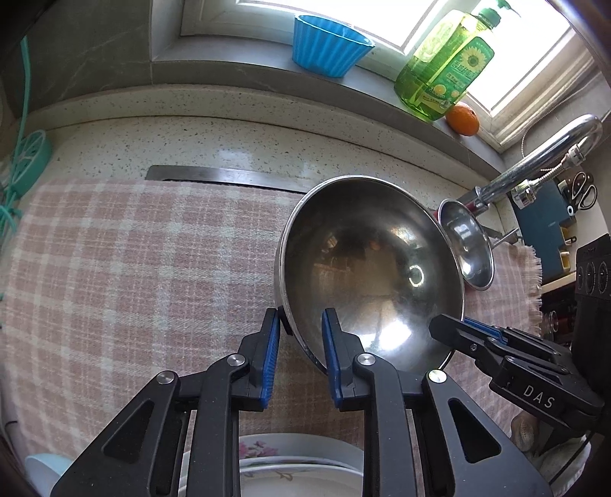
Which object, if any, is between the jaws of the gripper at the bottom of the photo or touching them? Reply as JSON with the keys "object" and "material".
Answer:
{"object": "large bowl", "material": "metal"}
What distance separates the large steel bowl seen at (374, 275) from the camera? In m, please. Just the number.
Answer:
0.174
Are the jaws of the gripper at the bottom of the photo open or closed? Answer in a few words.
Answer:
They are open.
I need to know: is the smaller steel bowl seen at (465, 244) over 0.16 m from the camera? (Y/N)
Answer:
Y.
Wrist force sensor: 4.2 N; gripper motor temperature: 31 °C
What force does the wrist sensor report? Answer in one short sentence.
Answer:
The wrist force sensor reports 4.2 N.
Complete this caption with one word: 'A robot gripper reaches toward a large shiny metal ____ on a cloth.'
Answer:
bowl
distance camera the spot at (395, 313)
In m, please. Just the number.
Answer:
0.166
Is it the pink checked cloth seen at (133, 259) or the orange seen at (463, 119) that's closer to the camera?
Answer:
pink checked cloth
